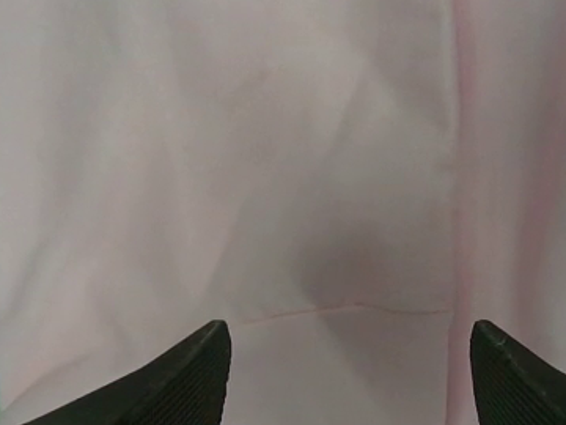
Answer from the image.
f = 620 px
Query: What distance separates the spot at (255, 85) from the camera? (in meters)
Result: It's about 0.194 m away.
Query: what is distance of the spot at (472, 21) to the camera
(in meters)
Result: Approximately 0.163 m.
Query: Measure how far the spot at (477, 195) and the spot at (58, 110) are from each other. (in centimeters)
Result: Just about 14.7 cm.
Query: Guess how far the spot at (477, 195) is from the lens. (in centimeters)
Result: Approximately 17.2 cm.
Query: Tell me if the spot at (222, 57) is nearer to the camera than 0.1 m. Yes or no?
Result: no
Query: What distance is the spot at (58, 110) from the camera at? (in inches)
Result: The camera is 9.0 in from the spot at (58, 110).
